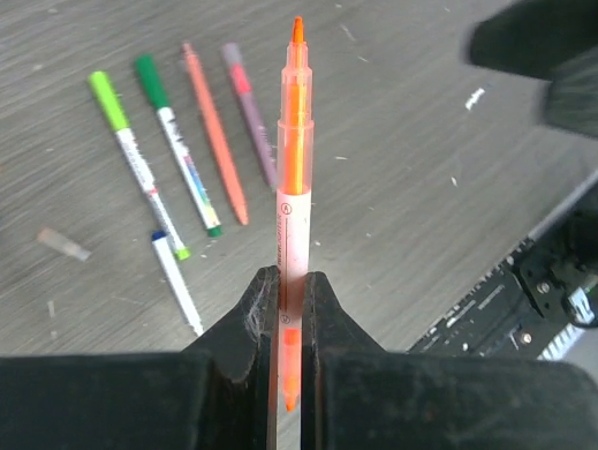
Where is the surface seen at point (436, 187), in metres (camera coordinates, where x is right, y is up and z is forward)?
(0.129, 0.035, 0.428)

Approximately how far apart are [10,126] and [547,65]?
0.308 meters

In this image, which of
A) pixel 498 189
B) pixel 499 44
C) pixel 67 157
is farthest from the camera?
pixel 498 189

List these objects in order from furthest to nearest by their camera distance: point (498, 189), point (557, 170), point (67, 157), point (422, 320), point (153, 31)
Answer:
point (557, 170) > point (498, 189) > point (422, 320) > point (153, 31) > point (67, 157)

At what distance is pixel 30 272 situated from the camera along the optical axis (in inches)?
11.44

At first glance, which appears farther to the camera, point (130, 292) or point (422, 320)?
point (422, 320)

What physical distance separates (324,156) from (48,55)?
21.7 centimetres

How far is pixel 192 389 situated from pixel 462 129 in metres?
0.456

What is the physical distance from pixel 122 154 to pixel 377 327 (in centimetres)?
24.9

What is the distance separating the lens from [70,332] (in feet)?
0.977

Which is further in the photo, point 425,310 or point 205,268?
point 425,310

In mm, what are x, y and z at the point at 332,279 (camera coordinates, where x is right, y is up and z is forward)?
(28, -46, 379)

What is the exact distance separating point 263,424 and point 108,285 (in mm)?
272

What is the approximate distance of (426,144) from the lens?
0.428 m

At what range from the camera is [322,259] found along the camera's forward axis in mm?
376

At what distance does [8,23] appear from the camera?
0.294 meters

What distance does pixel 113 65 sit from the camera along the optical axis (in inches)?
12.59

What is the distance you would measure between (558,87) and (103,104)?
28.3 cm

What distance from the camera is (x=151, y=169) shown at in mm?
326

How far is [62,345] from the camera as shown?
0.969 ft

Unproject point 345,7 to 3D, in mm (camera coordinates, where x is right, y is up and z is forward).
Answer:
(41, 194, 401)

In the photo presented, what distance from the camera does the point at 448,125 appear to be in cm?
44.0
